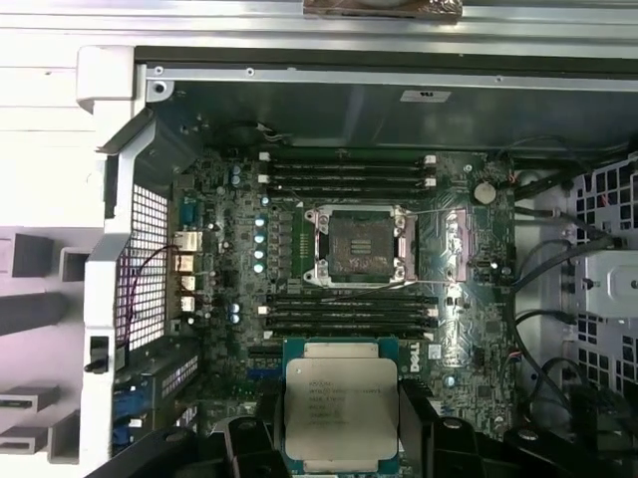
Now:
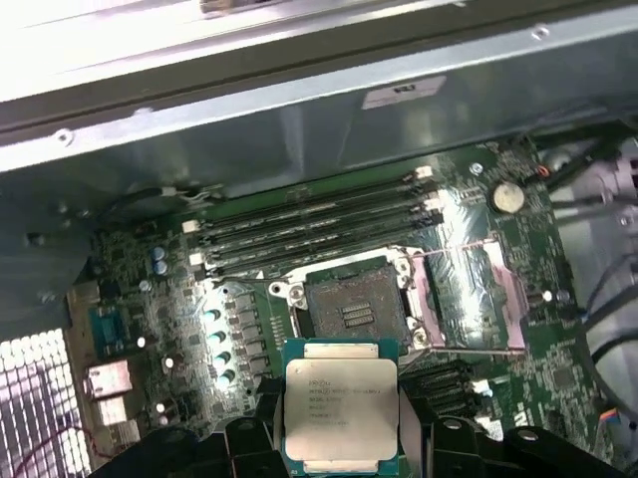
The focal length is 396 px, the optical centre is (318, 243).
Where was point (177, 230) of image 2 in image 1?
[252, 158]
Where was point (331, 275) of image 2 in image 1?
[349, 215]
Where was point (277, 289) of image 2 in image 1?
[310, 216]
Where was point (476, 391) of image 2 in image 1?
[428, 315]
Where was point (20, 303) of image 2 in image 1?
[164, 167]
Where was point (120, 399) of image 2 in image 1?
[191, 257]
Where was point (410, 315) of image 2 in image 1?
[397, 255]
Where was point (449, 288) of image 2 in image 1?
[428, 245]
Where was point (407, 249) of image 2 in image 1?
[406, 211]
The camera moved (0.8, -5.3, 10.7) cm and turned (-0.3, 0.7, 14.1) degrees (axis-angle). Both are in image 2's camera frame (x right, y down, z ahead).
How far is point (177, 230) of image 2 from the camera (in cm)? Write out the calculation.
In image 1: (252, 158)
Lens distortion: small
Without the rotation = (252, 158) rotated by (0.3, -0.7, -14.1) degrees = (228, 175)
Shift in y = 175 − 230 = -55 px
Pixels from centre = 175 − 243 = -68 px
Depth = (focal length × move down − pixels from centre × move ahead) ÷ shift = (396 × (-5.3) − (-68) × 10.7) ÷ (-55) = (-2098.8 − (-727.6)) ÷ (-55) = -1371.2 ÷ (-55) = 24.9 cm
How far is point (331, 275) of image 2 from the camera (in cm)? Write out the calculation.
In image 1: (349, 215)
Lens distortion: small
Without the rotation = (349, 215) rotated by (0.3, -0.7, -14.1) degrees = (336, 207)
Shift in y = 207 − 275 = -68 px
Pixels from centre = 207 − 243 = -36 px
Depth = (focal length × move down − pixels from centre × move ahead) ÷ shift = (396 × (-5.3) − (-36) × 10.7) ÷ (-68) = (-2098.8 − (-385.2)) ÷ (-68) = -1713.6 ÷ (-68) = 25.2 cm
